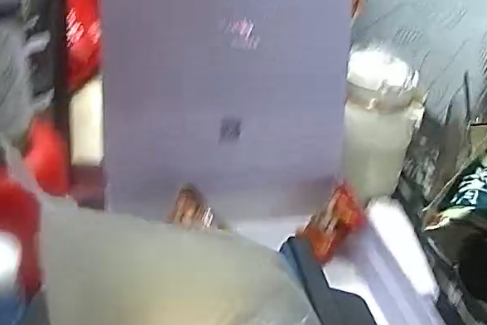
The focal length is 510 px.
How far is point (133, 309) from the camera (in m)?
0.083
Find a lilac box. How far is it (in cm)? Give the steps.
Position in the image: (225, 6)
Edges: (103, 59), (345, 64)
Apparent size = √((345 - 103)² + (64 - 59)²) = 242 px
Real size ≈ 21.7 cm
Distance = focal length · real size / apparent size = 510 · 21.7 / 242 = 45.7 cm
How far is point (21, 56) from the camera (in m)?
0.264
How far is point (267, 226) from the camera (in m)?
0.478
